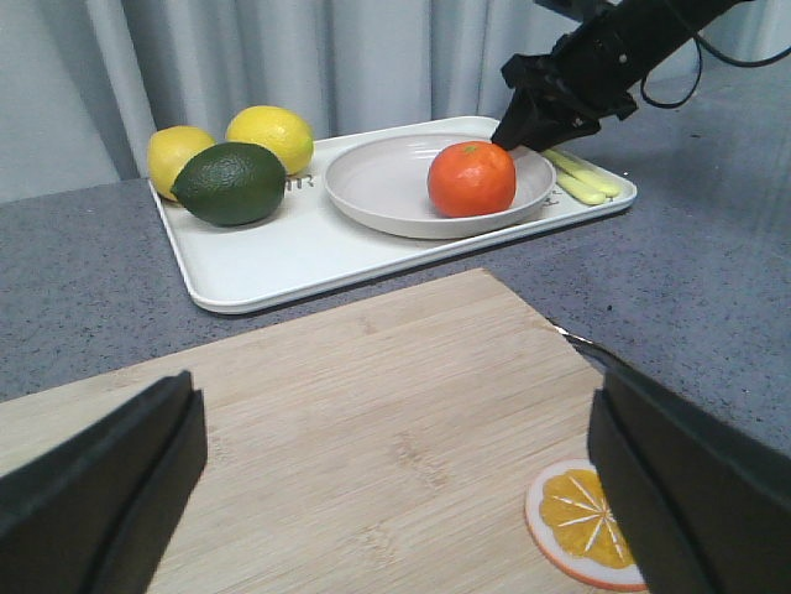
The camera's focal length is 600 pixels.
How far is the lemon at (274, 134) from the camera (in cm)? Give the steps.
True size ≈ 7.5 cm
Edge pixels: (238, 114), (312, 155)
Size in pixels = sqrt((312 - 238)^2 + (155 - 114)^2) = 85 px
Depth = focal length * true size / size in pixels = 600 * 7.5 / 85 = 52.9 cm
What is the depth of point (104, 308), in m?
0.404
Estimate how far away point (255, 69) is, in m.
0.649
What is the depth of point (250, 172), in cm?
46.3
